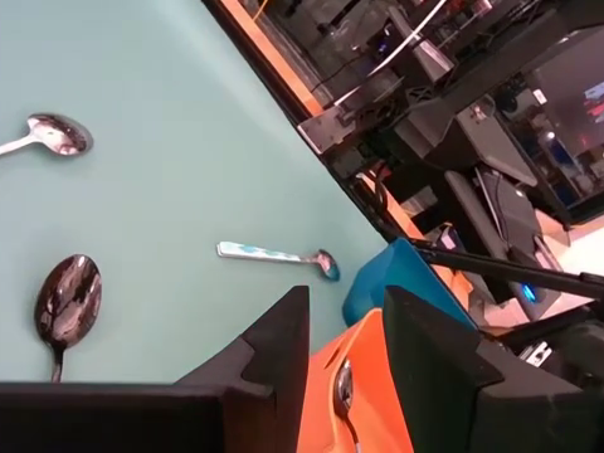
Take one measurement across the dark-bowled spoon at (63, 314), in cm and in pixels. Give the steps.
True span ≈ 3.4 cm
Endpoints: (36, 298), (89, 330)
Apparent span = √((89 - 36)² + (330 - 298)²) = 62 px
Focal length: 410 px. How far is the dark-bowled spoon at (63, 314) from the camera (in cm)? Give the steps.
Depth = focal length × true span / apparent span = 410 × 3.4 / 62 = 22.5 cm
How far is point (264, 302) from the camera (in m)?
0.374
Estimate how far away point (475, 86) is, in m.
0.478
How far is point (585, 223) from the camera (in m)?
2.913
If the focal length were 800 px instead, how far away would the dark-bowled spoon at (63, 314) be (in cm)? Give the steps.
Depth = focal length × true span / apparent span = 800 × 3.4 / 62 = 43.9 cm
